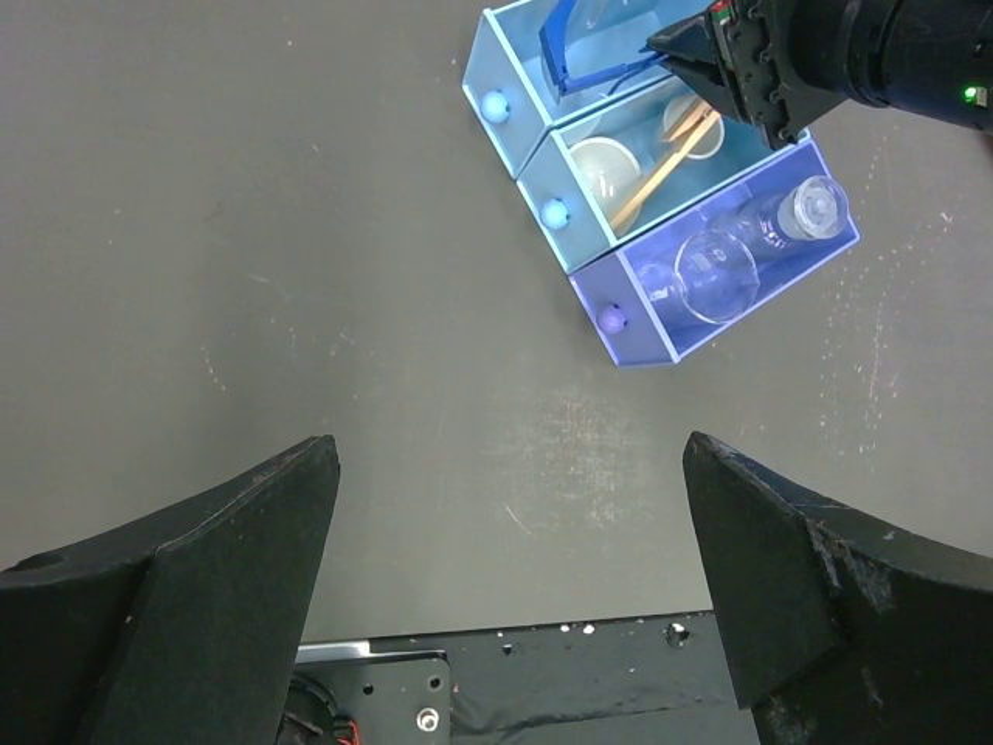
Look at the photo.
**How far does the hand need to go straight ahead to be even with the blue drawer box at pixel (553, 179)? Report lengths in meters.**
Approx. 0.248 meters.

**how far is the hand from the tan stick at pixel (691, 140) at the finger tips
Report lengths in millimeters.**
That's about 312 millimeters.

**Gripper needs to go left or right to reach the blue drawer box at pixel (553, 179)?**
Pretty sure it's right.

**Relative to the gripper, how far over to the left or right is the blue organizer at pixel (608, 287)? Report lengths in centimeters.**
About 6.2 centimeters right.

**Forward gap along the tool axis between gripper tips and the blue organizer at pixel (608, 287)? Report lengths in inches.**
Looks like 8.0 inches.

